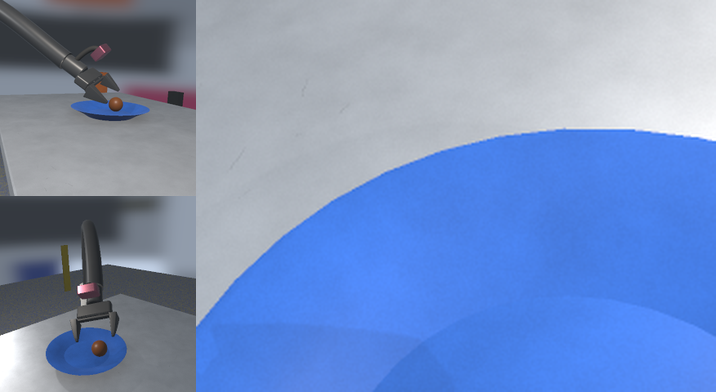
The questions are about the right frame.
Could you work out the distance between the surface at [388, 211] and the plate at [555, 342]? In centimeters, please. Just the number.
5.7
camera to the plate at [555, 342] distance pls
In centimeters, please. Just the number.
15.5
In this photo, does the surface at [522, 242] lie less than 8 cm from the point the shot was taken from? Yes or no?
No
